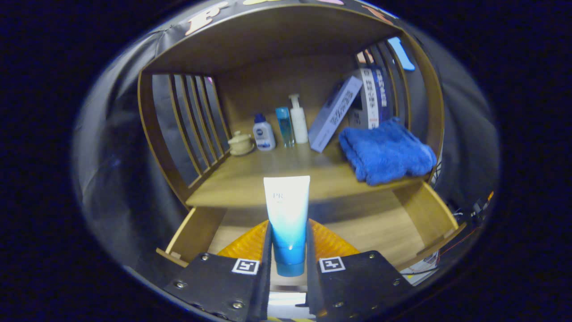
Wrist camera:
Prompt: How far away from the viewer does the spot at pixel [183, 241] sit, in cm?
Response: 21.0 centimetres

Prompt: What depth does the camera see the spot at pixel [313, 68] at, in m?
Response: 0.386 metres

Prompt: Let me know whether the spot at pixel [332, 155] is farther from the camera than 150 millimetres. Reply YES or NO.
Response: YES

